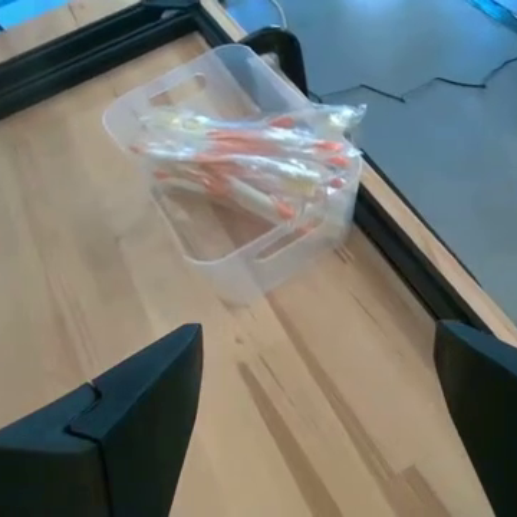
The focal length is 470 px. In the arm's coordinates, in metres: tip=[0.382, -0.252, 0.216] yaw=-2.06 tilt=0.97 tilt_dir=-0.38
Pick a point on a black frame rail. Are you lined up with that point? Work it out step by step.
Black frame rail: pixel (418, 280)
Spot straight below the gripper: (356, 485)
Offset right in the image ≈ 0.057 m
Offset up in the image ≈ 0.133 m
Image right, in the arm's axes = (cos(yaw), sin(yaw)) = (cos(-2.06), sin(-2.06)) = (-0.470, -0.883)
Image up, in the arm's axes = (-sin(yaw), cos(yaw)) = (0.883, -0.470)
Move = offset right × image right + offset up × image up = 0.057 × (-0.470, -0.883) + 0.133 × (0.883, -0.470) = (0.091, -0.113) m
Target = tip + move = (0.382, -0.252) + (0.091, -0.113) = (0.473, -0.365) m
Length of the move = √(0.091² + (-0.113)²) = 0.145 m
Lined up (within 0.02 m)? 0.145 ≥ 0.02, so no
